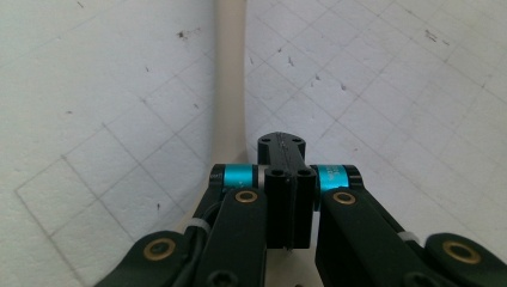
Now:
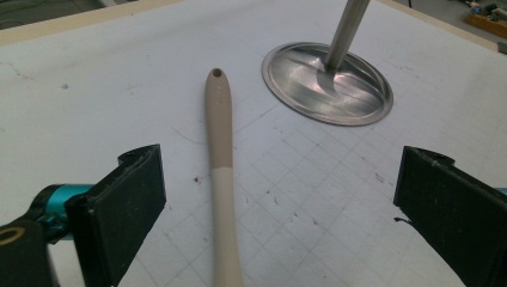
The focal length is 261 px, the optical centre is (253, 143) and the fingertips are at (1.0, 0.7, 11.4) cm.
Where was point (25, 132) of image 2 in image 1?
out of view
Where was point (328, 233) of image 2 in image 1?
[360, 100]
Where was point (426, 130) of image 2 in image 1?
out of view
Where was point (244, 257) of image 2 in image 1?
[249, 126]
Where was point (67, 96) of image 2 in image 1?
out of view
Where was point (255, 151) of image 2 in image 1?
[261, 1]
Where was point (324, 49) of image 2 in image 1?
out of view
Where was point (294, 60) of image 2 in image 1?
out of view
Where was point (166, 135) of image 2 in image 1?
out of view
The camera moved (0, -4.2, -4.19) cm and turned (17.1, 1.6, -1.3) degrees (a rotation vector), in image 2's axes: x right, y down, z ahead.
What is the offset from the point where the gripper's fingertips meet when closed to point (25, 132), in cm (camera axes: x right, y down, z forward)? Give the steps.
Match in image 1: out of view, so can't triangulate
Estimated depth ≈ 19.4 cm
Right of the camera ≈ -17.2 cm
Down from the camera ≈ -0.9 cm
From the fingertips = (right, down, depth) - fingertips = (-17.2, -0.9, 19.4) - (1.0, 0.7, 11.4) = (-18.2, -1.6, 8.0) cm
Would the fingertips close on that exact spot? no
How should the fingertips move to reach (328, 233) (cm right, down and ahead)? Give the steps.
Match in image 1: (360, 100)
Lens distortion: small
Without the rotation = (360, 100) rotated by (-17.1, -1.6, 1.3) degrees = (351, 181)
Parallax in y = 181 - 233 = -52 px
Pixels from centre = 181 - 143 = 38 px
Depth = (focal length × move down - pixels from centre × move ahead) / parallax = (261 × (-4.2) - 38 × (-4.19)) / (-52) = (-1096.2 - (-159.22)) / (-52) = -936.98 / (-52) = 18.0 cm
Right of the camera = (x - centre x) × depth / focal length = (328 - 253) × 18.0 / 261 = 5.2 cm
Down from the camera = (y - centre y) × depth / focal length = (233 - 143) × 18.0 / 261 = 6.2 cm
From the fingertips = (right, down, depth) - fingertips = (5.2, 6.2, 18.0) - (1.0, 0.7, 11.4) = (4.2, 5.5, 6.6) cm
Would the fingertips close on that exact spot? no
